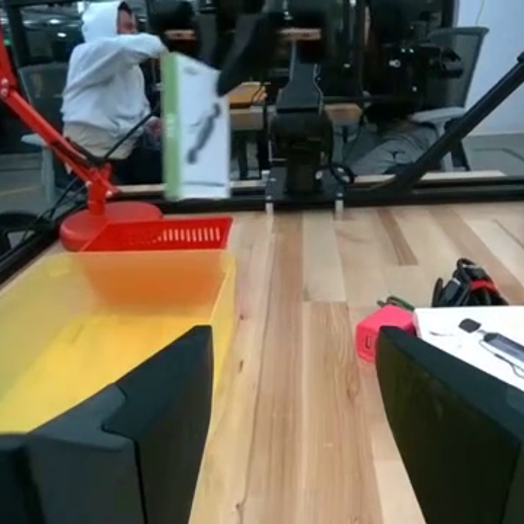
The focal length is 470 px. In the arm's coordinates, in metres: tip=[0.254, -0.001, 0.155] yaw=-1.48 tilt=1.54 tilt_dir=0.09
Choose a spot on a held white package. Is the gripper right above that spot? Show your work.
Held white package: at (194, 128)
Where the gripper would land: below the image
Error right in the image ≈ -0.063 m
Error up in the image ≈ 0.321 m
Image right, in the arm's axes = (cos(yaw), sin(yaw)) = (cos(-1.48), sin(-1.48)) = (0.091, -0.996)
Image up, in the arm's axes = (-sin(yaw), cos(yaw)) = (0.996, 0.091)
Move = error right · image right + error up · image up = -0.063 · (0.091, -0.996) + 0.321 · (0.996, 0.091) = (0.314, 0.092) m
New position = tip + move = (0.254, -0.001) + (0.314, 0.092) = (0.568, 0.091) m
Distance to move = √(0.314² + 0.092²) = 0.327 m
Lined up (within 0.02 m)? 0.327 ≥ 0.02, so no
